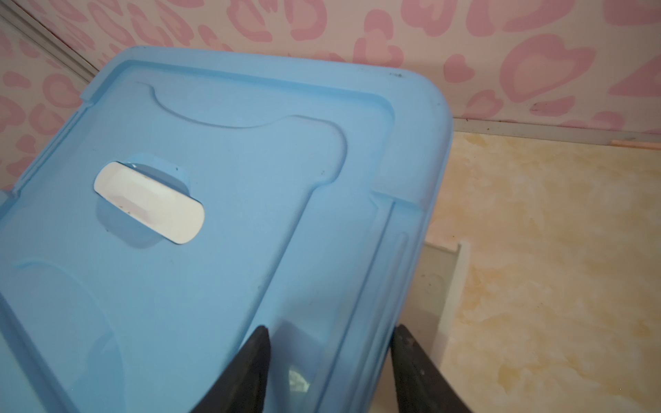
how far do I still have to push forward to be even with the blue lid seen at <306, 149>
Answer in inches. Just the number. 2.6
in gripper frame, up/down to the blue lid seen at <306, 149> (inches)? 2.2 up
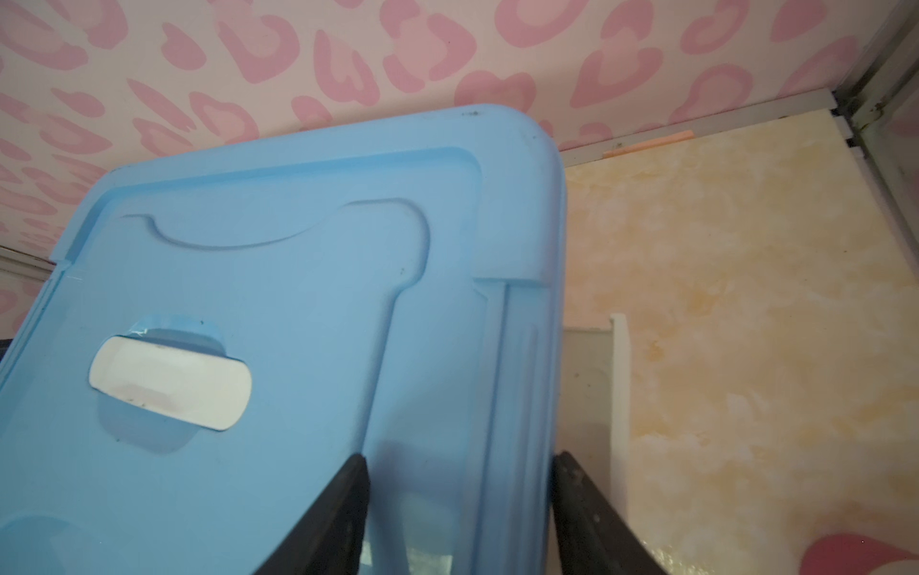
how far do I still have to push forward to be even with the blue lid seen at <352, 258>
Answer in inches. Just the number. 2.3
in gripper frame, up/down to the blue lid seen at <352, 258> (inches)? 1.5 up
